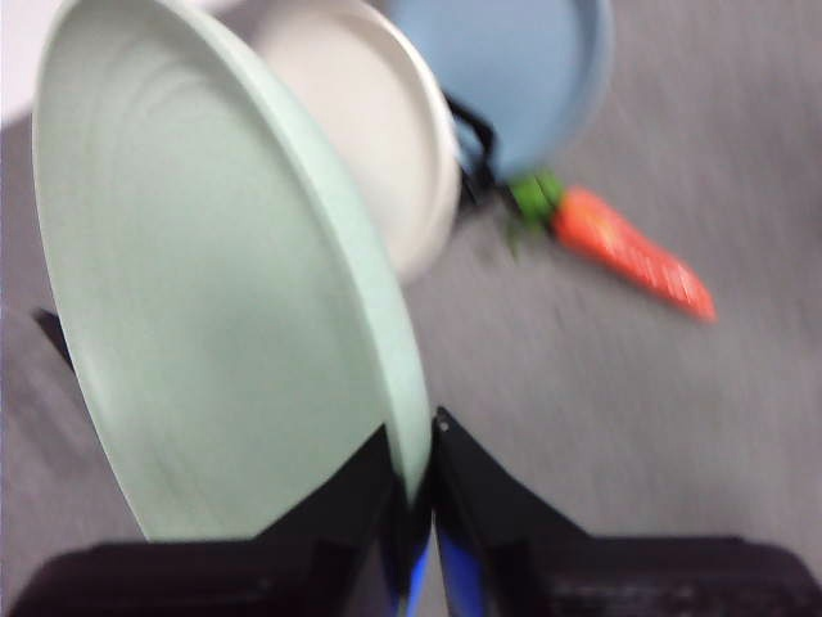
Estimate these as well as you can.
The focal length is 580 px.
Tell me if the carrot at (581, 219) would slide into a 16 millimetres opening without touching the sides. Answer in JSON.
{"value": false}
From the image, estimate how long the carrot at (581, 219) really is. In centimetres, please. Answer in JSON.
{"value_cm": 17.5}
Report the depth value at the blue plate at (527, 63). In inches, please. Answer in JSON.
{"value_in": 18.1}
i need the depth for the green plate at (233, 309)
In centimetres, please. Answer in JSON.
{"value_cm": 16.6}
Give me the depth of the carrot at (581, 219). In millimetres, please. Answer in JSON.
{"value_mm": 454}
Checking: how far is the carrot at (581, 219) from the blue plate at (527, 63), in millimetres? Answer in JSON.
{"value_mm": 130}
